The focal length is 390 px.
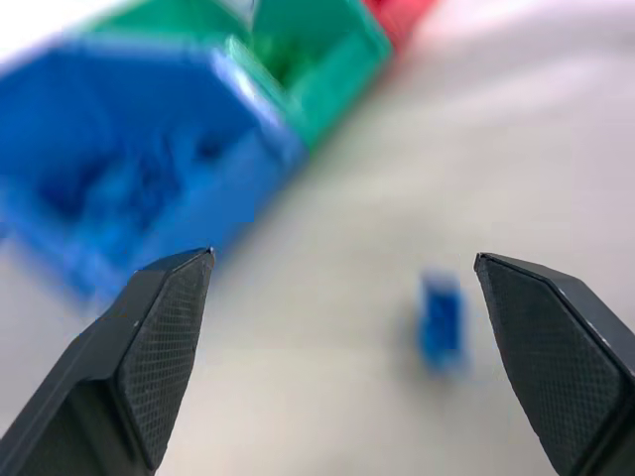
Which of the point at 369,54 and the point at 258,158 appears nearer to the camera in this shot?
the point at 258,158

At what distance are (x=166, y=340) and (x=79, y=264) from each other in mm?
116

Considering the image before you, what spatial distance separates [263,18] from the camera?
31.2 cm

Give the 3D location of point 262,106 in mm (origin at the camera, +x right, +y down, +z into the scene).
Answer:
(-29, -69, 204)

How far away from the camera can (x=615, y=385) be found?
0.06 meters

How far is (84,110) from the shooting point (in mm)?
242

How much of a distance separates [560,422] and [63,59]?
0.29 m

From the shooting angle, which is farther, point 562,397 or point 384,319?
point 384,319

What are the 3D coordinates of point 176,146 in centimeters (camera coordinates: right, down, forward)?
(-8.6, -5.7, 23.7)

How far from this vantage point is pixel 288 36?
31.1 centimetres

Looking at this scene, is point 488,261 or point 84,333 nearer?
point 84,333

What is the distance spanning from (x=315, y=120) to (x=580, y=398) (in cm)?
19.6

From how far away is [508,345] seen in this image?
0.09m

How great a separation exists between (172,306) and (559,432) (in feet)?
0.24

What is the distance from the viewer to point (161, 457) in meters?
0.07

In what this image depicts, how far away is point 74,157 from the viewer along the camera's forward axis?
244mm

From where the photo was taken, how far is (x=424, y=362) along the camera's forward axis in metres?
0.15

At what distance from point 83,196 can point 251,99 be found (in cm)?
12.8

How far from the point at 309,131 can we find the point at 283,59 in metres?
0.12

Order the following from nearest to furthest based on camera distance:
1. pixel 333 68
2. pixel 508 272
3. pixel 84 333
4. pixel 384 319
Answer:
pixel 84 333, pixel 508 272, pixel 384 319, pixel 333 68

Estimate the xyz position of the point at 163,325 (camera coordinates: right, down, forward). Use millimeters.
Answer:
(-27, 15, 69)

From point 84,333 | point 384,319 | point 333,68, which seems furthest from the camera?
point 333,68

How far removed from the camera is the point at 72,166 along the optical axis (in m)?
0.24
